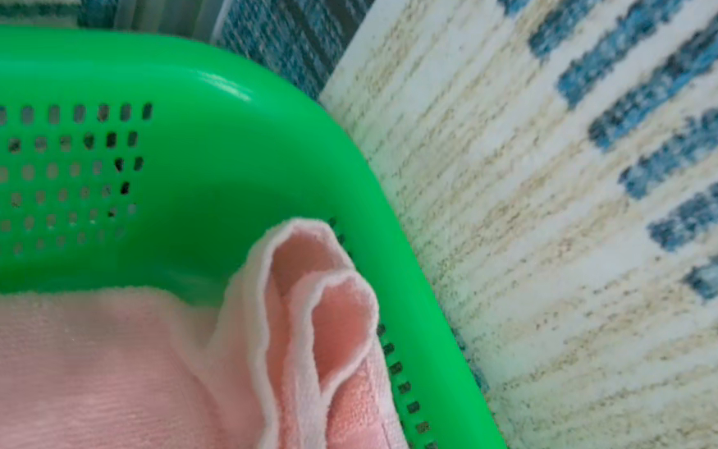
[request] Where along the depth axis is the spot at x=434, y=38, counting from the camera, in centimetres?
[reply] Looks like 18.3 cm.
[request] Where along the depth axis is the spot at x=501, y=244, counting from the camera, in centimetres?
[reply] Looks like 18.2 cm.
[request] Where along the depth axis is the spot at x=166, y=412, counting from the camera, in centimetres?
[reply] Looks like 20.7 cm.
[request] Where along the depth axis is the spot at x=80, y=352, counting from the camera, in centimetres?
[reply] Looks like 20.7 cm.
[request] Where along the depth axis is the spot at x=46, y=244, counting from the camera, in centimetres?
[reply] Looks like 22.1 cm.
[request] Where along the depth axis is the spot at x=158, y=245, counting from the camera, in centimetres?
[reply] Looks like 24.8 cm.
